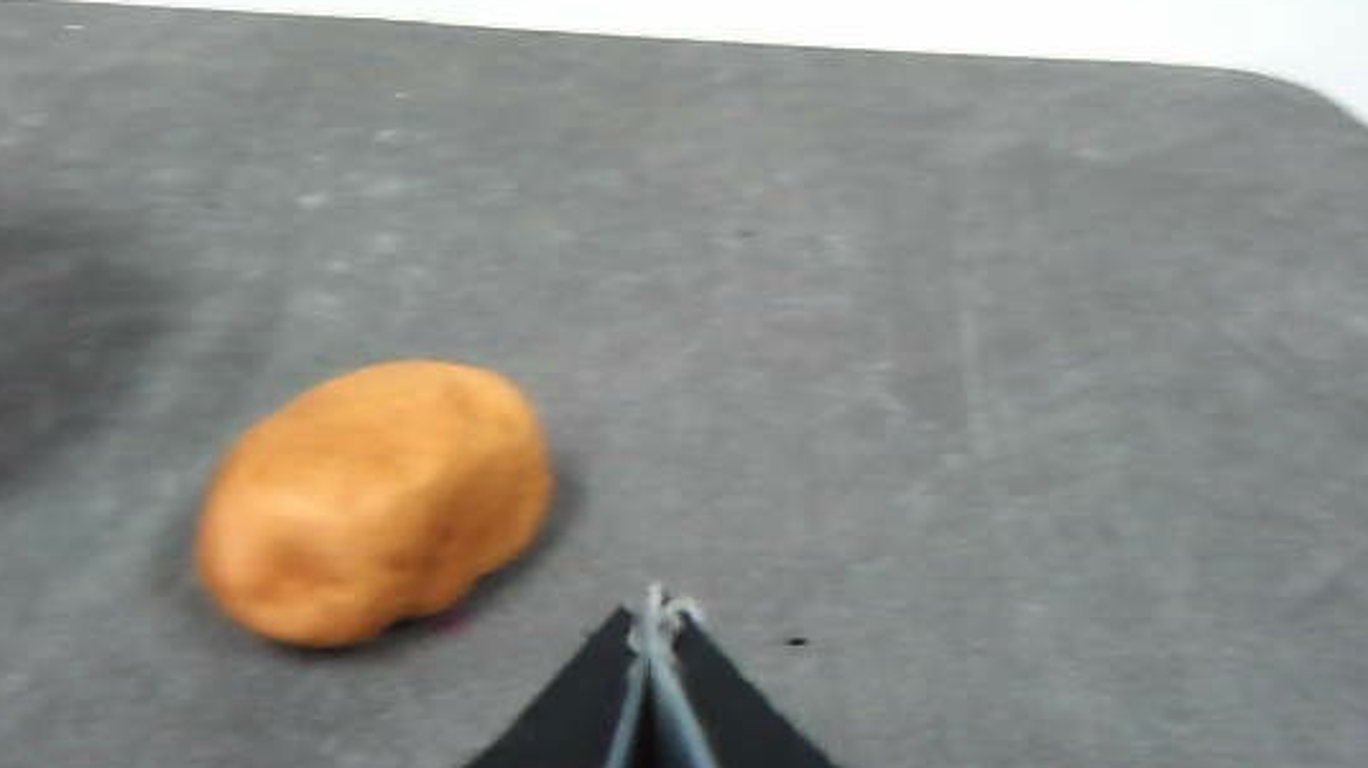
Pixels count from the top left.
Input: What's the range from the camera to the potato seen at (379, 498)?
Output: 26 centimeters.
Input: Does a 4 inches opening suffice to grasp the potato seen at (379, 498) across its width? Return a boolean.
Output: True
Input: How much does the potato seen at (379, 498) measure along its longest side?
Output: 9 centimeters.
